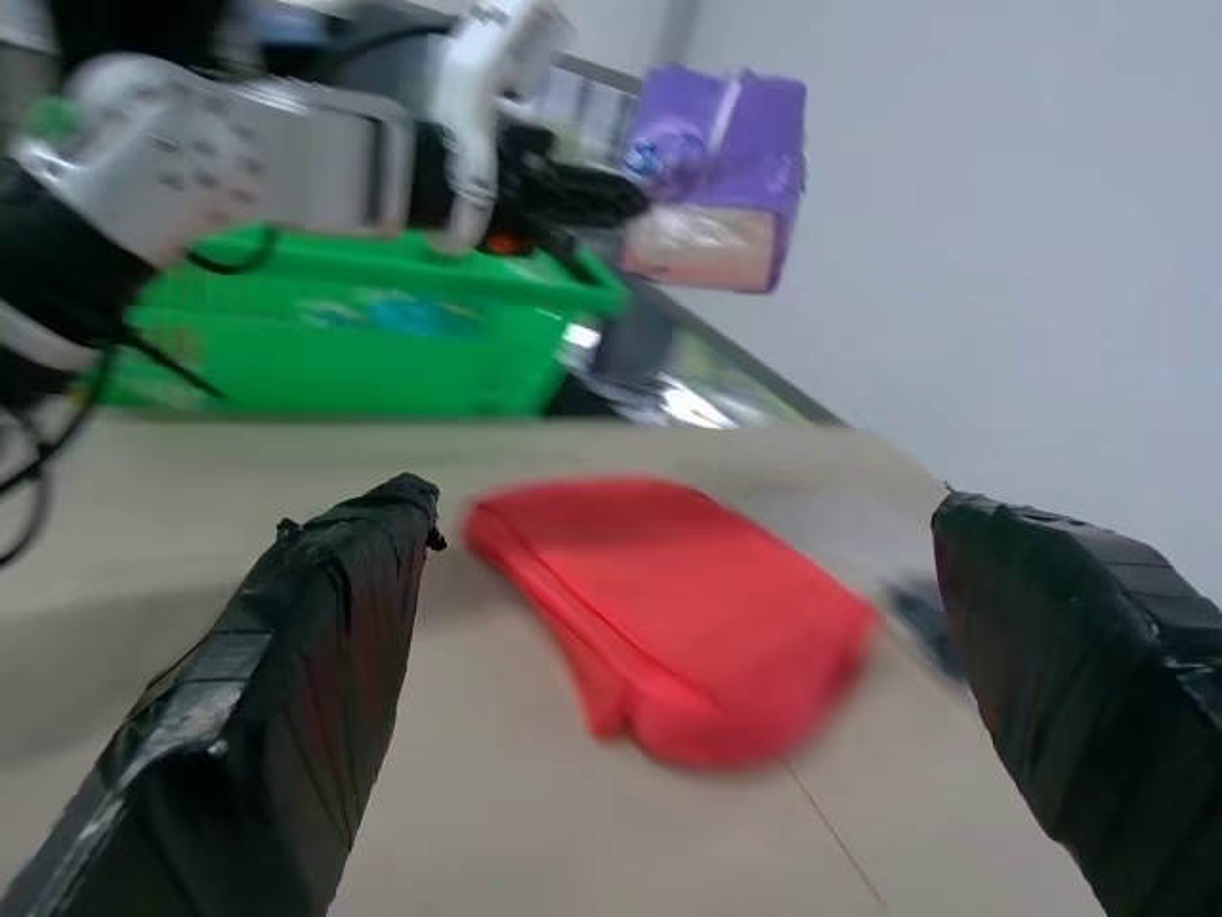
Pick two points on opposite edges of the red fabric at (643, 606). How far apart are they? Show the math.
True size ≈ 22.6 cm
Endpoints: (486, 499), (818, 726)
Size in the image = √((818 - 486)² + (726 - 499)²) = 402 px
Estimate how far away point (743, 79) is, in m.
0.38
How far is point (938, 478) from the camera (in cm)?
75.0
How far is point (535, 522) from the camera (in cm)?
44.5
